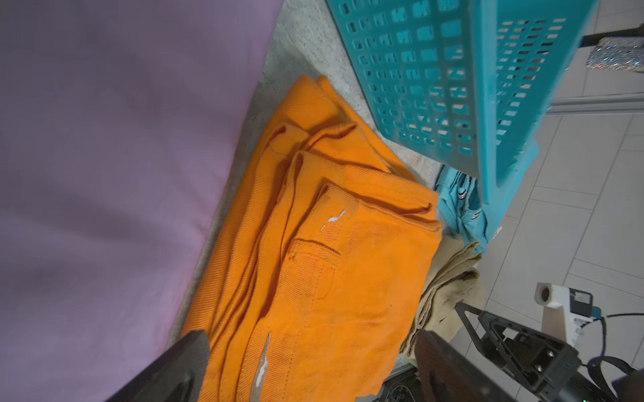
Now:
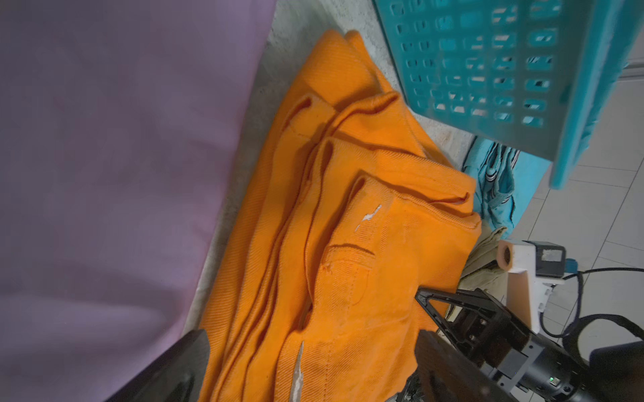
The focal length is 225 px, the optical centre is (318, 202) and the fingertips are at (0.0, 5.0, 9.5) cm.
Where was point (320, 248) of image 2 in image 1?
[289, 241]
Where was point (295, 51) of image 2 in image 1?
[281, 89]
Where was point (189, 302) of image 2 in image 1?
[185, 285]
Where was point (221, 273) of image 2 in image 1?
[211, 263]
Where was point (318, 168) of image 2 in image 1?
[291, 175]
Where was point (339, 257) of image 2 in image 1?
[304, 251]
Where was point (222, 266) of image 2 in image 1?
[212, 256]
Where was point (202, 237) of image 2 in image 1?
[199, 231]
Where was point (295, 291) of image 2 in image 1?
[271, 279]
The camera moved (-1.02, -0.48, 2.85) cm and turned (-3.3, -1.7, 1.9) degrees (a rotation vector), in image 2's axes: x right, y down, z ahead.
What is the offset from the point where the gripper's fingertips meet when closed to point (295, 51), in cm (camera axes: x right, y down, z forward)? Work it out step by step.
In image 1: (281, 89)
Lens distortion: small
Corrected for the turn = (281, 89) rotated by (3.3, 1.7, -1.9) degrees = (283, 74)
Parallax in y = 74 - 51 = 23 px
Pixels from centre = 74 - 202 = -128 px
Depth = (focal length * move down - pixels from centre * move ahead) / parallax = (225 * (-0.48) - (-128) * 2.85) / 23 = (-108 - (-364.8)) / 23 = 256.8 / 23 = 11.2 cm
Right of the camera: about -1.1 cm
Down from the camera: about -7.0 cm
From the fingertips = (right, down, depth) - fingertips = (-1.1, -7.0, 11.2) - (0.0, 5.0, 9.5) = (-1.1, -12.0, 1.7) cm
Is that point where the fingertips would close? no
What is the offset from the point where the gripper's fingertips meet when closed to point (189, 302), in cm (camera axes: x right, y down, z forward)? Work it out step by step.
In image 1: (185, 285)
Lens distortion: small
Corrected for the turn = (185, 285) rotated by (3.3, 1.7, -1.9) degrees = (199, 273)
Parallax in y = 273 - 302 = -29 px
Pixels from centre = 273 - 202 = 71 px
Depth = (focal length * move down - pixels from centre * move ahead) / parallax = (225 * (-0.48) - 71 * 2.85) / (-29) = (-108 - 202.35) / (-29) = -310.35 / (-29) = 10.7 cm
Right of the camera: about -6.1 cm
Down from the camera: about 4.4 cm
From the fingertips = (right, down, depth) - fingertips = (-6.1, 4.4, 10.7) - (0.0, 5.0, 9.5) = (-6.1, -0.6, 1.2) cm
Is that point where the fingertips would close? no
